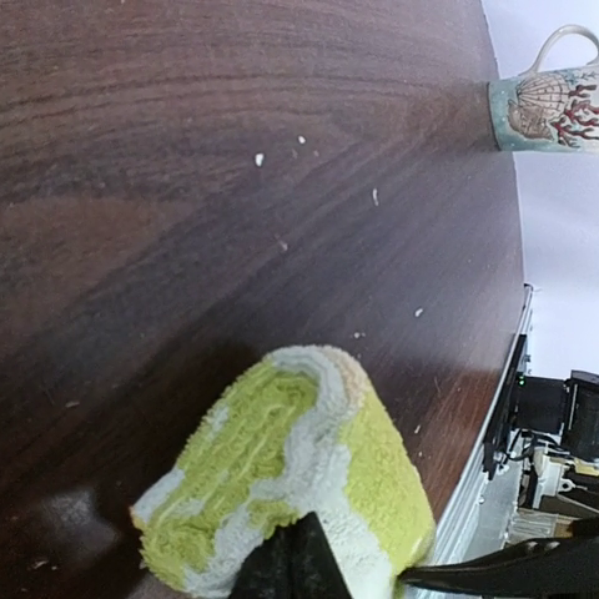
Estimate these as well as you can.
Operator: From the camera's view, which side of the gripper, right or left, is the same side the patterned mug is on?
Robot: right
Operator: Turning the picture 90 degrees anticlockwise into portrait, which half would hold the patterned mug, the top or bottom?
Robot: top
